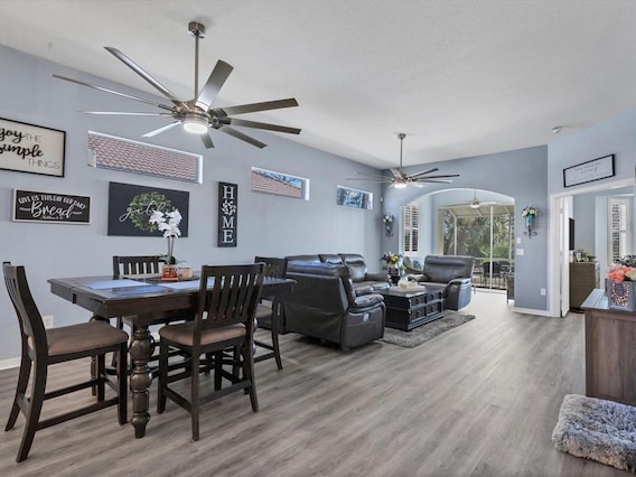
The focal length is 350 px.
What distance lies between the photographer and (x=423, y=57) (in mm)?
3290

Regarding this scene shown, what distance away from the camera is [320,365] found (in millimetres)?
3558

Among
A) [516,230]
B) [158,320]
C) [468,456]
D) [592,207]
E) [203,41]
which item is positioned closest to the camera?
[468,456]

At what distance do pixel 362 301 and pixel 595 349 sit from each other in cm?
216

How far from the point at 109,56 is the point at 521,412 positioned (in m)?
4.86

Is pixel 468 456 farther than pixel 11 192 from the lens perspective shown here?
No

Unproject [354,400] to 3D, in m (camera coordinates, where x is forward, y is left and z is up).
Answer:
(2.80, -0.30, -1.31)

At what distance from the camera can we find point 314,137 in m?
6.14

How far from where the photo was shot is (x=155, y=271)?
11.7 feet

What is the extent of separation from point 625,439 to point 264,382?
2588 mm

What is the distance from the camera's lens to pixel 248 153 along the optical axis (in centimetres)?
559

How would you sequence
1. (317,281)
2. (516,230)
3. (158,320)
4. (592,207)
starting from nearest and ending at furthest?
(158,320)
(317,281)
(516,230)
(592,207)

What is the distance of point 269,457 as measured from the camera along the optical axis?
2.06m

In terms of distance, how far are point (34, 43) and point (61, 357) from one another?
302 cm

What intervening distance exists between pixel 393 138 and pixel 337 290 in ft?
11.2

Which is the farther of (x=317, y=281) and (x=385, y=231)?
(x=385, y=231)

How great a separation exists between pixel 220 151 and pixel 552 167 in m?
5.63

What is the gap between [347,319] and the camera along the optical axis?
12.7 feet

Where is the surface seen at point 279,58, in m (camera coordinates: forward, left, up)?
(3.42, 0.37, 1.76)

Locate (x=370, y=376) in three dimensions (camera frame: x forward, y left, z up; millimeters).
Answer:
(3268, -497, -1308)

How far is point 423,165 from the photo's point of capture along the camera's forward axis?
318 inches

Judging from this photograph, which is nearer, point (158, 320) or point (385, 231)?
point (158, 320)

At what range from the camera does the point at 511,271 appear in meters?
9.29
